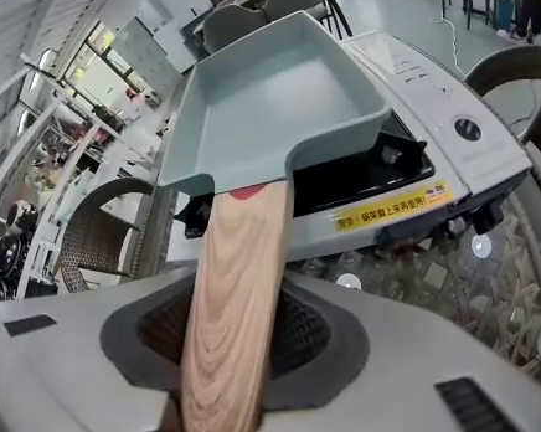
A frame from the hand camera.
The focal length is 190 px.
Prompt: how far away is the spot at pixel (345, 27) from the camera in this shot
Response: Roughly 102.9 centimeters.

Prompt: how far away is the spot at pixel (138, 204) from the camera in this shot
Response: Roughly 153.6 centimeters.

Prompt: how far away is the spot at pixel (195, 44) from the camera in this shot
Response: Roughly 266.7 centimeters.

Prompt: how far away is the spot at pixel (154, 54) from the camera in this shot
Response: Roughly 249.3 centimeters.

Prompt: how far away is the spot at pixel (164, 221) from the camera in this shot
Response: Roughly 33.9 centimeters.

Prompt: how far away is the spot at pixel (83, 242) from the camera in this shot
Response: Roughly 56.9 centimeters.

